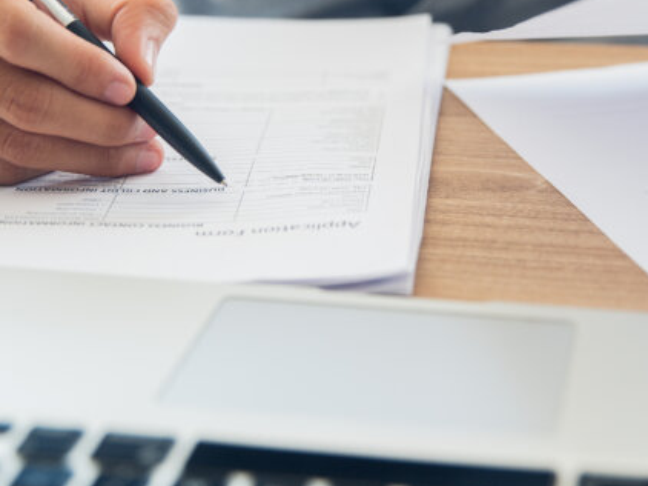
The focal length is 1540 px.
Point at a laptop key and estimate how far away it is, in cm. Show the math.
Location: (131, 452)
Opposite edges: (92, 454), (169, 449)
Size in pixels = √((169 - 92)² + (454 - 449)²) = 77 px
Actual size ≈ 2.0 cm
Depth = focal length × actual size / size in pixels = 1540 × 2.0 / 77 = 40.0 cm
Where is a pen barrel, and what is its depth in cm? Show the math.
Location: (160, 116)
Opposite edges: (72, 22), (220, 180)
Size in pixels = √((220 - 72)² + (180 - 22)²) = 216 px
Actual size ≈ 7.9 cm
Depth = focal length × actual size / size in pixels = 1540 × 7.9 / 216 = 56.3 cm
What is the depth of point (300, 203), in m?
0.54
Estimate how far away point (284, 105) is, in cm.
62.5
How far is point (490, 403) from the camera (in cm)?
42.3
